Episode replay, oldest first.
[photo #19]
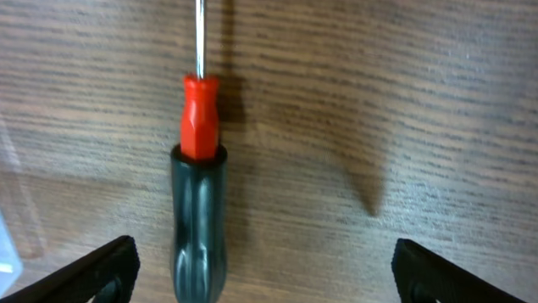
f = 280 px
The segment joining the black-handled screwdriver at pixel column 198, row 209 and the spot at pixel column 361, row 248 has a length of 7 centimeters.
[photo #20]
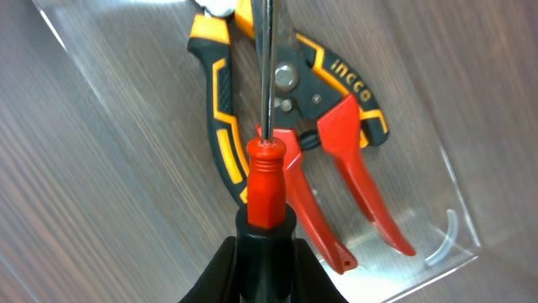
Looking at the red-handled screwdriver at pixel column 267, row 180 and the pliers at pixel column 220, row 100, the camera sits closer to the red-handled screwdriver.
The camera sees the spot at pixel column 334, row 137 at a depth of 13 centimeters.
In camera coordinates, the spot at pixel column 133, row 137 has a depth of 15 centimeters.
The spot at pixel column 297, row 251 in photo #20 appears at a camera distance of 8 centimeters.
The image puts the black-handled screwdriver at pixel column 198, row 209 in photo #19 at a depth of 9 centimeters.
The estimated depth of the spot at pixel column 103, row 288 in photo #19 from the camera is 8 centimeters.
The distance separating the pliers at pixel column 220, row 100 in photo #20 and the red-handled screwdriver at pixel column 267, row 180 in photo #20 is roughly 7 centimeters.
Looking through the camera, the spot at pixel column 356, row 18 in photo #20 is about 15 centimeters away.
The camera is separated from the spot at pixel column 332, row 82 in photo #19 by 9 centimeters.
